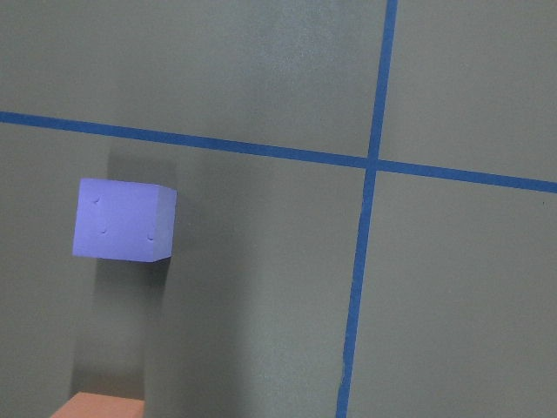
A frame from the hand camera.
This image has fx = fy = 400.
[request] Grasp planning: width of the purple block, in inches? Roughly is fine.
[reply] Looks like 3 inches.
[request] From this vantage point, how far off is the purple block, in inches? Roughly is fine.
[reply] Maybe 12 inches.
